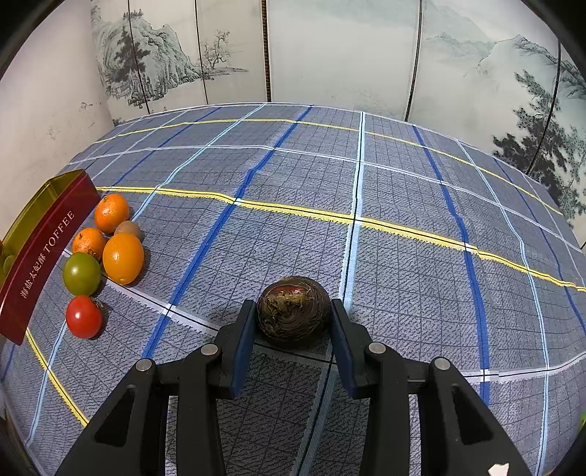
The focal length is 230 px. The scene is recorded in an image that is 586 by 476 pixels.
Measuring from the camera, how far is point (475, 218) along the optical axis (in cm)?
17.8

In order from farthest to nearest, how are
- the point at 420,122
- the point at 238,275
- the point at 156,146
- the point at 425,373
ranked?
the point at 420,122 → the point at 156,146 → the point at 238,275 → the point at 425,373

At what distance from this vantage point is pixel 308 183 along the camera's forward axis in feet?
0.680

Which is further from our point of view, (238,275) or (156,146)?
(156,146)

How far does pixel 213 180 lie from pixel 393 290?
0.195 m

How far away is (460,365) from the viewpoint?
3.74 inches

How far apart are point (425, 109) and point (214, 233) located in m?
0.761

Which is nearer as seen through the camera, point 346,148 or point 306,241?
point 306,241

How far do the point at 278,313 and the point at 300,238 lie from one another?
0.238ft

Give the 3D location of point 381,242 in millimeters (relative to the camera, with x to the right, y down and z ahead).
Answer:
(67, -4, 159)

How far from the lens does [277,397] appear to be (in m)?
0.096

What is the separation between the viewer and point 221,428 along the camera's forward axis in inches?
3.28

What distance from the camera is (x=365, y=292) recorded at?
13.4cm

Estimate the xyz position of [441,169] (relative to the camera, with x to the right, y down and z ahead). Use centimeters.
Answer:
(20.2, -10.6, 23.8)

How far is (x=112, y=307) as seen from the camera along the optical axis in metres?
0.125

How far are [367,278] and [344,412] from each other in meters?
0.084

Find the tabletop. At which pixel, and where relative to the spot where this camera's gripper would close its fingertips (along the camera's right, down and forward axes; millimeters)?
(403, 256), offset (81, -31, 21)

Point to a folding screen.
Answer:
(330, 55)

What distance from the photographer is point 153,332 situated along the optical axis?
0.116m
